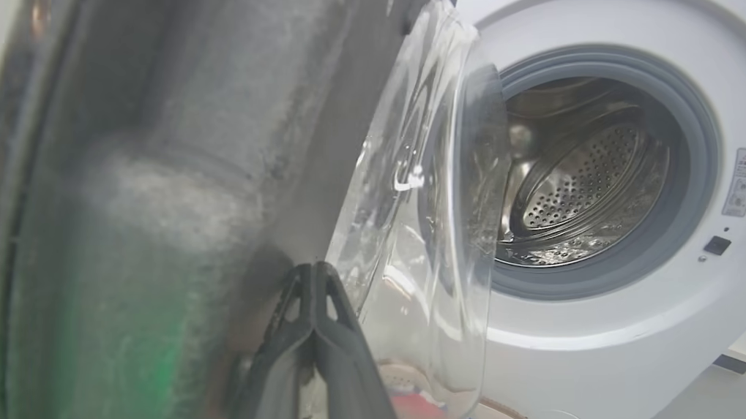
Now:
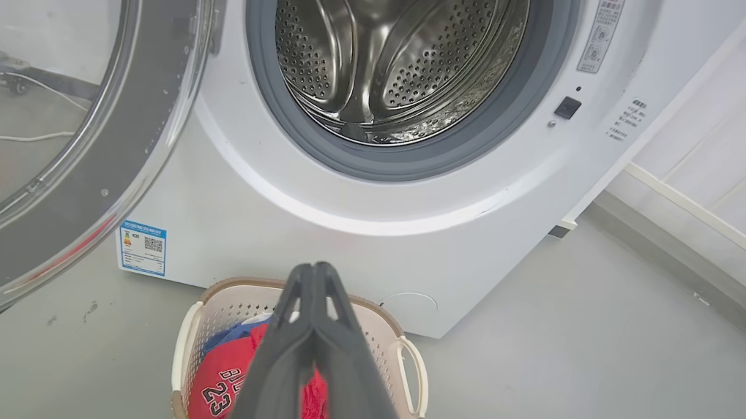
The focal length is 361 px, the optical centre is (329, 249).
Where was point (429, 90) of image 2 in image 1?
[570, 214]
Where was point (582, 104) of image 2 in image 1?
[732, 243]
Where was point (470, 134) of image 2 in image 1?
[619, 264]
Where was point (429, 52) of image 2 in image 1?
[570, 182]
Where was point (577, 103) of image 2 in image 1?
[726, 241]
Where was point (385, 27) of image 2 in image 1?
[526, 164]
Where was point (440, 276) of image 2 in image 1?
[591, 395]
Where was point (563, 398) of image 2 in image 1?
out of view
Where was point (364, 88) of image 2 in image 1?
[505, 211]
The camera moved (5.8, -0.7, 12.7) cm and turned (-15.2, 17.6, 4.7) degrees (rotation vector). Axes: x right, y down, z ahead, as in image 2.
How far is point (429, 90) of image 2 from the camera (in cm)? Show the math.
Match in image 1: (570, 214)
Lens distortion: small
Without the rotation = (570, 214) rotated by (15.2, -17.6, -4.7) degrees = (436, 110)
Shift in y = 110 - 90 = 20 px
Pixels from centre = 110 - 249 = -139 px
Depth = (focal length * move down - pixels from centre * move ahead) / shift = (361 * (-0.7) - (-139) * 12.7) / 20 = (-252.7 - (-1765.3)) / 20 = 1512.6 / 20 = 75.6 cm
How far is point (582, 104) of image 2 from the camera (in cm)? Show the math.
Match in image 1: (732, 243)
Lens distortion: too large to triangulate
Depth by eye: about 40.8 cm
